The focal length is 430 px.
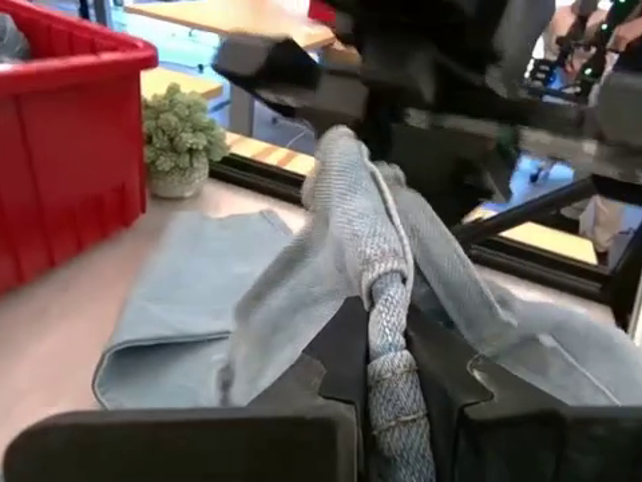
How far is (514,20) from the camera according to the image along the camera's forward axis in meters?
0.14

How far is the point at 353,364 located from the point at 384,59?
11.2cm

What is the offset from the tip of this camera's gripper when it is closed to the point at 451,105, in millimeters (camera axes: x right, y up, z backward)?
(29, 66, -36)

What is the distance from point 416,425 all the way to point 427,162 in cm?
9.4

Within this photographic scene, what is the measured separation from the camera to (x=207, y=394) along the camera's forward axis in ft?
1.18

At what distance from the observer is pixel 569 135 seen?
0.413 ft

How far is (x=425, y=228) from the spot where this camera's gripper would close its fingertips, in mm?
30

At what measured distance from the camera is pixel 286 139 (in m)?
2.80

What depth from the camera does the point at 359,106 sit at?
5.93 inches

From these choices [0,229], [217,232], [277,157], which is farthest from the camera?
[277,157]

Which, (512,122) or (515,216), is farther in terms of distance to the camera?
(515,216)

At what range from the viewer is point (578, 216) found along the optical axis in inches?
87.47

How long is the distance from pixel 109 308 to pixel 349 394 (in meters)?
0.44

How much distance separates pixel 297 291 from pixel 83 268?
16.81 inches

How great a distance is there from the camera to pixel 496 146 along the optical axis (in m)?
0.14

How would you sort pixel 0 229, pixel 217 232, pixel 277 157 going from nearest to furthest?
pixel 0 229, pixel 217 232, pixel 277 157

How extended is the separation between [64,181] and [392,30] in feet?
1.24

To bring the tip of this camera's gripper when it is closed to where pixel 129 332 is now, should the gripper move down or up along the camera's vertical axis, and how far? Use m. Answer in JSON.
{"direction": "down", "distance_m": 0.053}

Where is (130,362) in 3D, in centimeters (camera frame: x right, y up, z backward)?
(-15.7, -10.0, -36.2)

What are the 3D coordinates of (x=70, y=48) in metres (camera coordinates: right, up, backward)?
(-0.274, 0.210, -0.483)

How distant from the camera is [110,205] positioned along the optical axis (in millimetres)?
481

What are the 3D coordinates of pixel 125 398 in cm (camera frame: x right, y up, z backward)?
(-15.4, -12.4, -34.5)

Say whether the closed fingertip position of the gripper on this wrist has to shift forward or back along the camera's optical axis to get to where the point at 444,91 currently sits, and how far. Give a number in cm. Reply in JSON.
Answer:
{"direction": "forward", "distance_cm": 3.7}

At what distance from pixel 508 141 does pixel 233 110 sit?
1.93m

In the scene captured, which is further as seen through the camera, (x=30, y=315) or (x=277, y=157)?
(x=277, y=157)

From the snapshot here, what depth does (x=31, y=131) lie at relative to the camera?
1.195 feet

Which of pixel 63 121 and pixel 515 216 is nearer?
pixel 63 121
